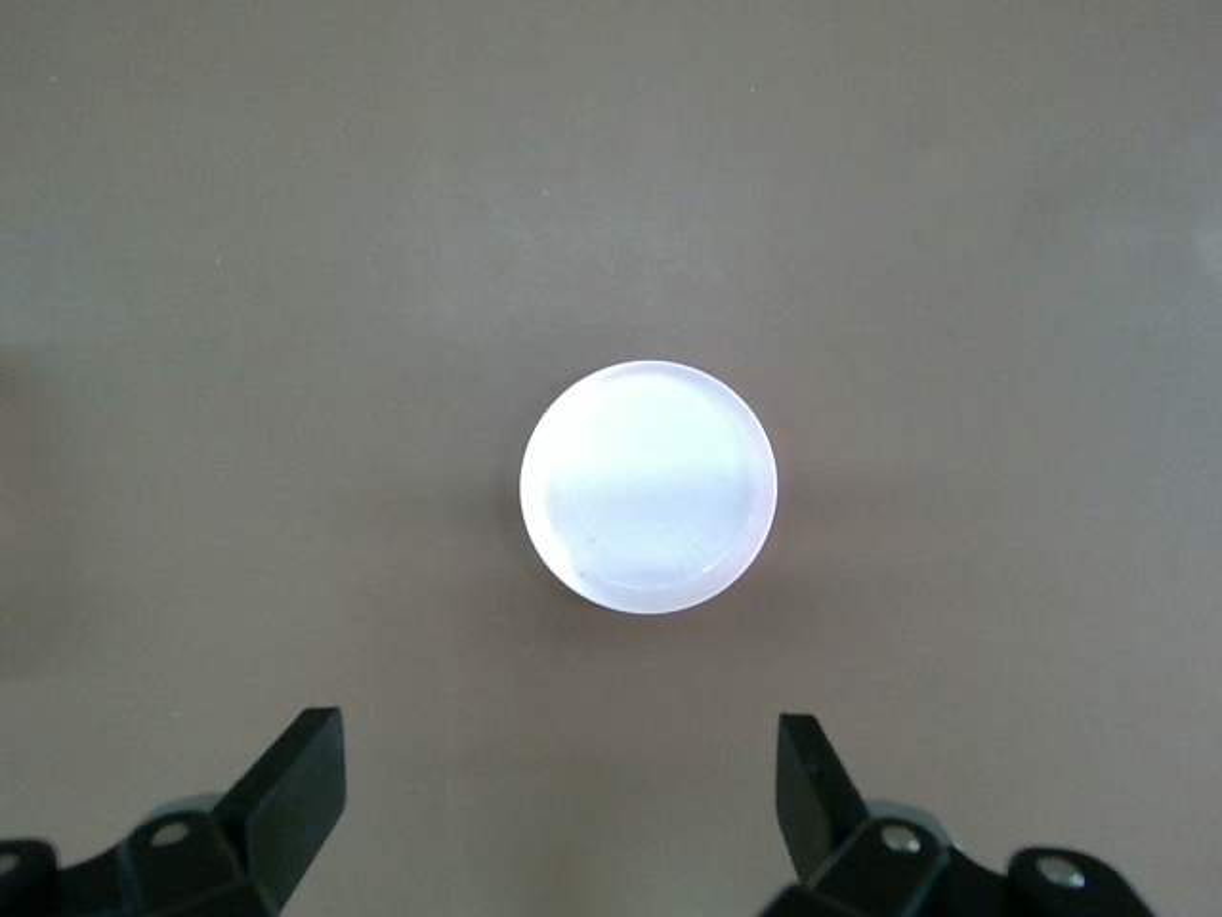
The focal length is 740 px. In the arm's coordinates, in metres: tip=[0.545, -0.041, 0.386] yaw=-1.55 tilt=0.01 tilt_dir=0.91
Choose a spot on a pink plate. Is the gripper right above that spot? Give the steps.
Pink plate: pixel (650, 490)
Going straight down, the gripper lands at: (600, 486)
Gap right in the picture ≈ 0.036 m
Gap up in the picture ≈ -0.003 m
Picture right, in the arm's axes = (cos(yaw), sin(yaw)) = (cos(-1.55), sin(-1.55)) = (0.021, -1.000)
Picture up, in the arm's axes = (-sin(yaw), cos(yaw)) = (1.000, 0.021)
Move = gap right × picture right + gap up × picture up = 0.036 × (0.021, -1.000) + (-0.003) × (1.000, 0.021) = (-0.002, -0.036) m
New position = tip + move = (0.545, -0.041) + (-0.002, -0.036) = (0.543, -0.077) m
Distance to move = √((-0.002)² + (-0.036)²) = 0.036 m
Lined up (within 0.02 m)? 0.036 ≥ 0.02, so no
